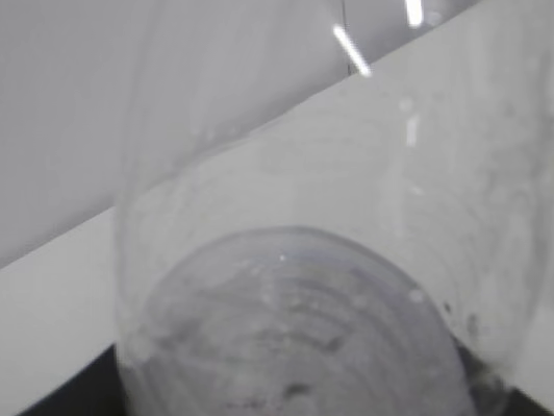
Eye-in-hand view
The distance from the camera to the point at [124, 63] is 331 mm.
The camera is separated from the point at [40, 55] by 296 mm.
Between the point at [97, 276] and the point at [505, 336], the more distant from the lens is the point at [97, 276].
The depth of the point at [98, 89] exceeds that of the point at [31, 345] by 57 mm.
In this image, the depth of the point at [110, 227] is roughly 341 mm.
